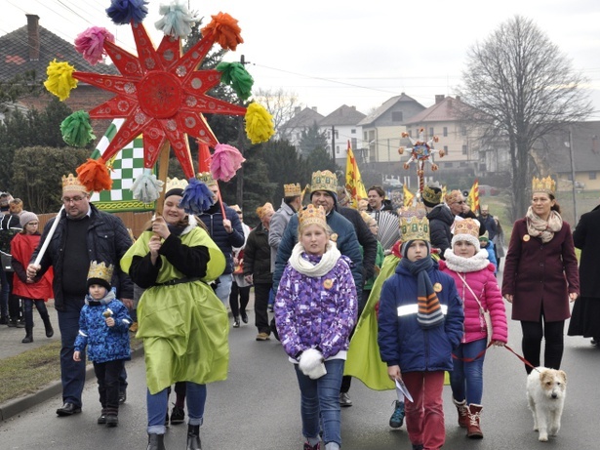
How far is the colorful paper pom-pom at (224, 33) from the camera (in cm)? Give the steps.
Endpoints: (211, 18), (243, 42)
Real size ~ 31.0 cm
Size in pixels = sqrt((243 - 211)**2 + (42 - 18)**2) = 40 px
Focal length ~ 1050 px
Distance = focal length * real size / size in pixels = 1050 * 31.0 / 40 = 813.8 cm
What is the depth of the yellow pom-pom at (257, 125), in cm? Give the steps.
Endpoints: (256, 102), (256, 144)
Real size ~ 32.3 cm
Size in pixels = 144 - 102 = 42 px
Distance = focal length * real size / size in pixels = 1050 * 32.3 / 42 = 807.5 cm
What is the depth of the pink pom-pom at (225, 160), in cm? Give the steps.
Endpoints: (226, 144), (226, 182)
Real size ~ 28.5 cm
Size in pixels = 182 - 144 = 38 px
Distance = focal length * real size / size in pixels = 1050 * 28.5 / 38 = 787.5 cm
